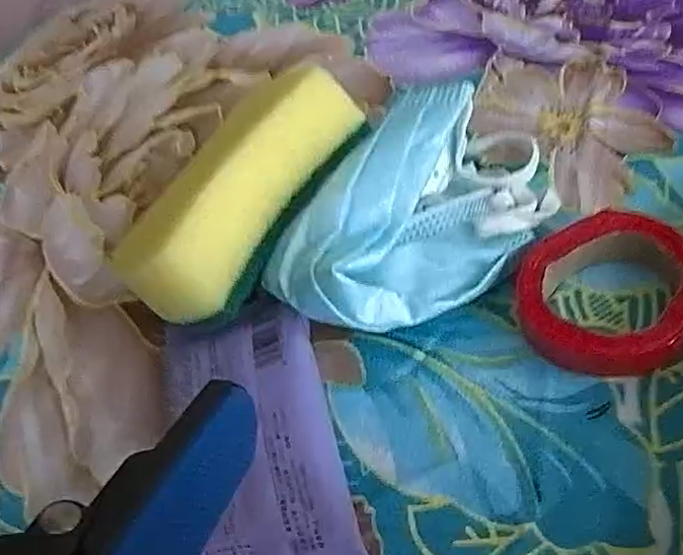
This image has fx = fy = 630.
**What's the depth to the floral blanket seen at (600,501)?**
Depth: 15.0 cm.

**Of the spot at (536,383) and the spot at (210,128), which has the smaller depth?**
The spot at (536,383), it seems.

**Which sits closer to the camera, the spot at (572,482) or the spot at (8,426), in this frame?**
The nearer one is the spot at (572,482).

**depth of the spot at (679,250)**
Close to 16.9 cm.

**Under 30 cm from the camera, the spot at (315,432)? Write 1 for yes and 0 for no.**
1

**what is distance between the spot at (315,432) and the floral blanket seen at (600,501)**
They're about 8.1 cm apart.

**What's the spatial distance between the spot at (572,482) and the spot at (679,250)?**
Roughly 7.8 cm.

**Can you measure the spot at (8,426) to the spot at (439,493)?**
It's about 18.4 cm.

